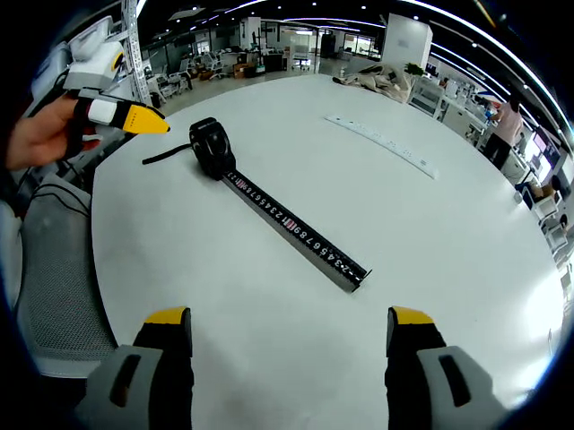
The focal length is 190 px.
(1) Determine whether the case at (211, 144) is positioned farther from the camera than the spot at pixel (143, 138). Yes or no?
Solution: No
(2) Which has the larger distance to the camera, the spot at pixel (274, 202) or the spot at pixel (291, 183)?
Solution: spot at pixel (291, 183)
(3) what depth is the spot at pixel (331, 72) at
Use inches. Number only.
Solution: 150.6
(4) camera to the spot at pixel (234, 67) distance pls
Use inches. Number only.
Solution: 132.4
